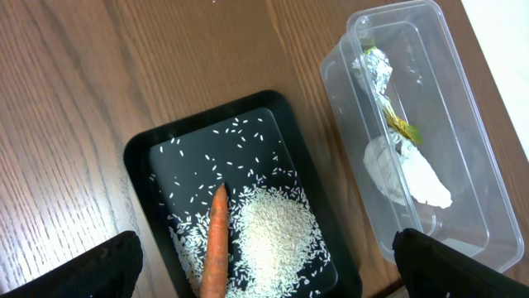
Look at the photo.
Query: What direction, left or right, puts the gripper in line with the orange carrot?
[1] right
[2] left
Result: 2
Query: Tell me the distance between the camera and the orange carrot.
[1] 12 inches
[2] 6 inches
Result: 1
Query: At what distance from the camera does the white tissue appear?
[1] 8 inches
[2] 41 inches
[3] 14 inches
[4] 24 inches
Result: 3
